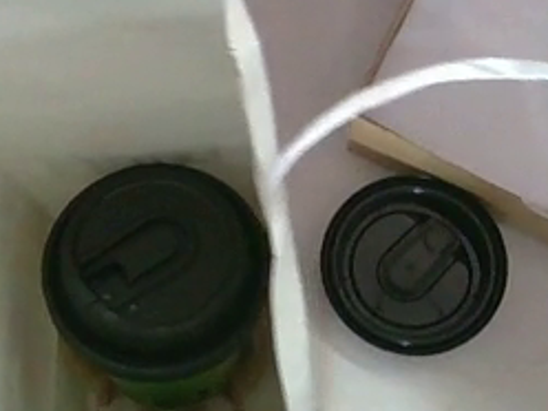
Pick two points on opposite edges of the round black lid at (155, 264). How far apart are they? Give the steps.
True span ~ 8.4 cm
Edges: (155, 164), (155, 381)
Span in the image = 381 - 164 = 217 px
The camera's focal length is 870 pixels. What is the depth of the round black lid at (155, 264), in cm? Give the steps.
Depth = focal length * true span / span in the image = 870 * 8.4 / 217 = 33.7 cm
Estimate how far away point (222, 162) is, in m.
0.347
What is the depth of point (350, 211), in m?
0.443
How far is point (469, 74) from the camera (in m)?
0.184
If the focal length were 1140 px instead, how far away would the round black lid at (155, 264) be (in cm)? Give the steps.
Depth = focal length * true span / span in the image = 1140 * 8.4 / 217 = 44.1 cm
